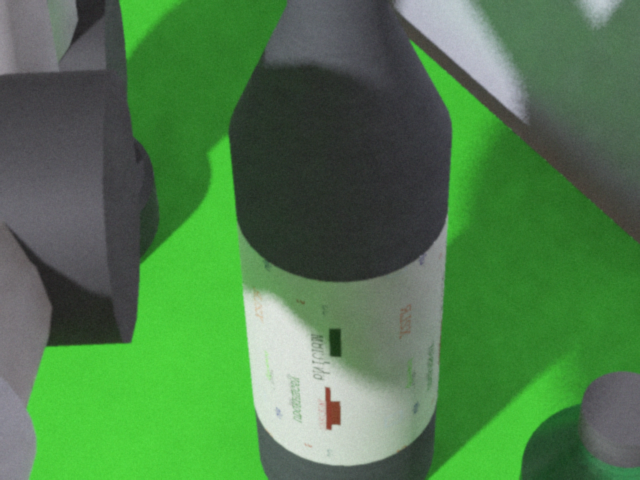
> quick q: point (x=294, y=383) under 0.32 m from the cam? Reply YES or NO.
NO
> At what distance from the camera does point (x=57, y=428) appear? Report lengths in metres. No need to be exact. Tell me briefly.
Depth: 0.63 m.
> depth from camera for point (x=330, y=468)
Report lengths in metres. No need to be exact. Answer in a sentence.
It's 0.57 m away.
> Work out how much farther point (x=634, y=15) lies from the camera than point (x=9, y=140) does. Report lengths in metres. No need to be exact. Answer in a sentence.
Depth difference is 0.31 m.
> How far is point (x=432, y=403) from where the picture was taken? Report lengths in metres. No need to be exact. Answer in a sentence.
The depth is 0.58 m.
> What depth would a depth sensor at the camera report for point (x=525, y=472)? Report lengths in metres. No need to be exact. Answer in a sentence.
Point (x=525, y=472) sits about 0.50 m away.
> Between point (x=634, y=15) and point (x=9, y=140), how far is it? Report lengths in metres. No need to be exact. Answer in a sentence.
The distance is about 0.39 m.
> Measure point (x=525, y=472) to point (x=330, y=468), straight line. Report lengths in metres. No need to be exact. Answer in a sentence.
I get 0.10 m.
